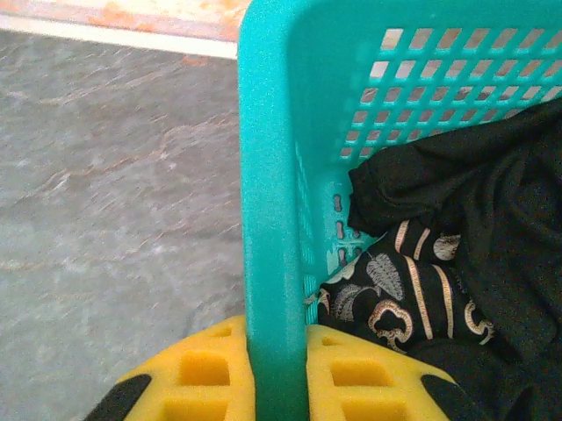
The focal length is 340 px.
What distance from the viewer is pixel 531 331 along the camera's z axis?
122 mm

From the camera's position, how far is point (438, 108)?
0.469 feet

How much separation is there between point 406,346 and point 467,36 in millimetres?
114

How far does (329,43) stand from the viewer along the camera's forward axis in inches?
4.14

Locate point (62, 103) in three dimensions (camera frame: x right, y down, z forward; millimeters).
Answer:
(-126, -59, 193)

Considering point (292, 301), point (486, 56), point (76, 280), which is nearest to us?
point (292, 301)

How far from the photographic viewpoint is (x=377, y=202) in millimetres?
159

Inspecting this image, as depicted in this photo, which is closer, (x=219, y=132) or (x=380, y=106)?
(x=380, y=106)

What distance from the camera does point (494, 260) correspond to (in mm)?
133

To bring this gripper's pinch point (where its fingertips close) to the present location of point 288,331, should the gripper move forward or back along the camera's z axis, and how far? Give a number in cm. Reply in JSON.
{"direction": "back", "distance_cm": 2.2}

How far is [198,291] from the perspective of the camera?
17.8 centimetres

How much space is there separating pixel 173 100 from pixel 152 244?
8.4 centimetres

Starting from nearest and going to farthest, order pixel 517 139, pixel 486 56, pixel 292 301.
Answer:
pixel 292 301 → pixel 486 56 → pixel 517 139

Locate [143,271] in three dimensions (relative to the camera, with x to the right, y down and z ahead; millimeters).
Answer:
(-73, 33, 177)

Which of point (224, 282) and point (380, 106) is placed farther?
point (224, 282)

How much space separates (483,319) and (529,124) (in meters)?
0.081

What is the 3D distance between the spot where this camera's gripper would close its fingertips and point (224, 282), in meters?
0.092

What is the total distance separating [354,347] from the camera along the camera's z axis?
7.4 centimetres

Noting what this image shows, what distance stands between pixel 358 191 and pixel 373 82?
5.5 centimetres

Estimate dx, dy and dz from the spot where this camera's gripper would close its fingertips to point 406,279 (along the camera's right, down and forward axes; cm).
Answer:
(5.0, -0.5, 4.9)

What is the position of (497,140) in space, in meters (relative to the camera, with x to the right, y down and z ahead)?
(0.090, -0.028, 0.144)

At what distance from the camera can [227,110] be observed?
201 mm

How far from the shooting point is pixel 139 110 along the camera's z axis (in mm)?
196

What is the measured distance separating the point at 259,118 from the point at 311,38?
36mm

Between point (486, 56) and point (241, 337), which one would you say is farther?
point (486, 56)

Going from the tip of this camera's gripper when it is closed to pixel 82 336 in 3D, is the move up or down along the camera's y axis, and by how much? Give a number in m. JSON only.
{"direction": "down", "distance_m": 0.029}
